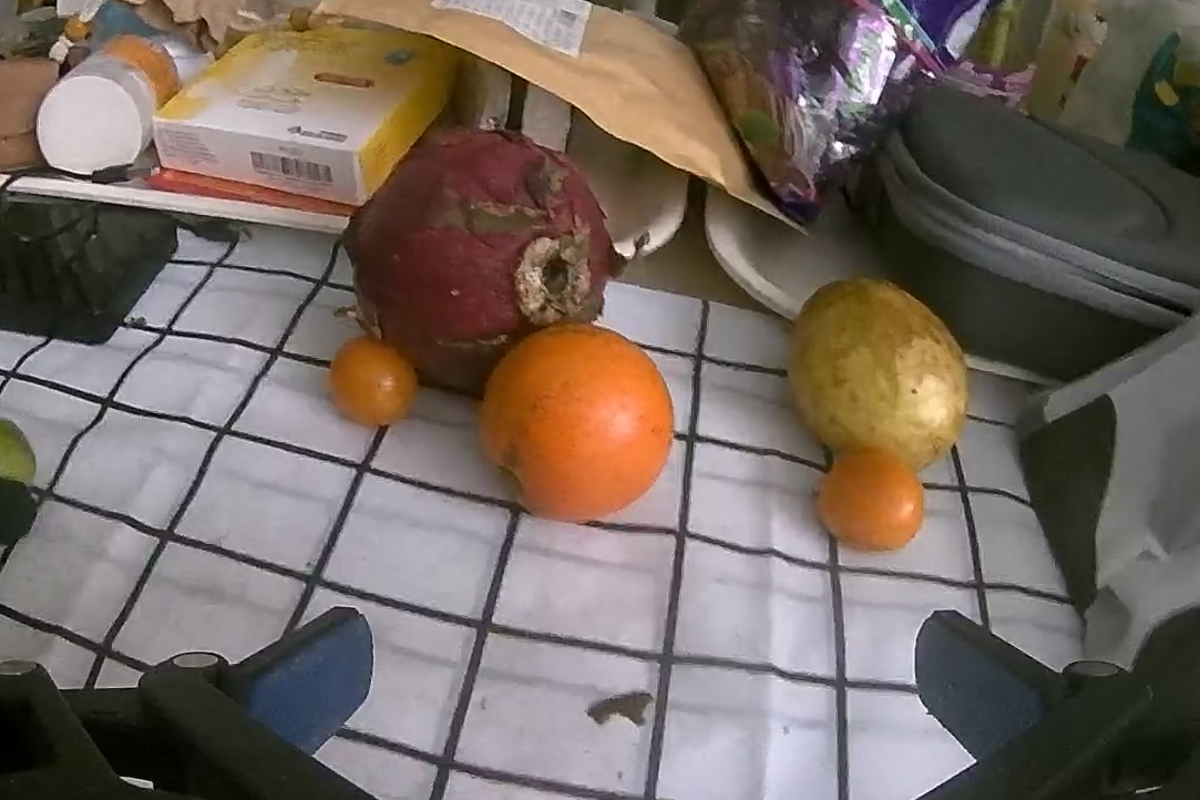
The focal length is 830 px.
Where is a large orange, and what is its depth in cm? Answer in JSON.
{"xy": [580, 417], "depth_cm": 20.4}
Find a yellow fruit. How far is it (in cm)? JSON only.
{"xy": [875, 367], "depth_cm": 23.8}
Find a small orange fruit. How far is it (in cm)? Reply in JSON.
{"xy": [869, 502], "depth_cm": 23.1}
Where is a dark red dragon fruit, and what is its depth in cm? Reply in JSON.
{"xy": [481, 242], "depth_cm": 21.1}
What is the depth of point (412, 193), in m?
0.214
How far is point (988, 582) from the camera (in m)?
0.237
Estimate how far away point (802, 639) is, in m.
0.214
